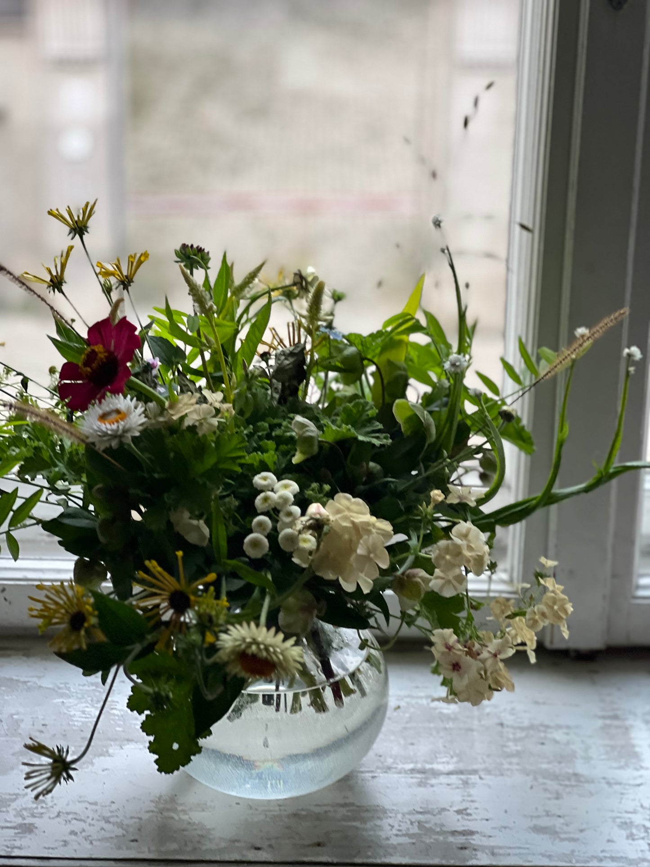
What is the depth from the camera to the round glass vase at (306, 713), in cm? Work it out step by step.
Edge pixels: (213, 789), (375, 638)
Physical size parallel to the image plane: about 19.4 cm
Apparent size = sqrt((375 - 213)^2 + (789 - 638)^2) = 221 px
Focal length: about 820 px
Depth = focal length * physical size / apparent size = 820 * 19.4 / 221 = 72.0 cm
